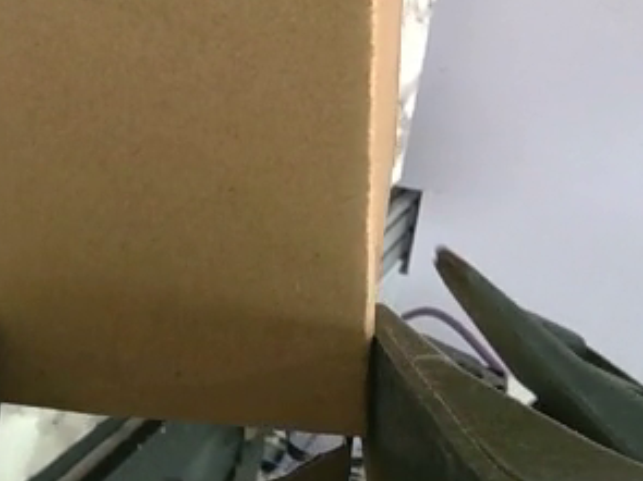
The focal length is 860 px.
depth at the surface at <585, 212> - 83.3 centimeters
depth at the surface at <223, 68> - 11.8 centimeters
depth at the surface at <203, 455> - 50.0 centimeters
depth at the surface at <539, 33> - 79.3 centimeters
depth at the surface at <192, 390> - 13.3 centimeters
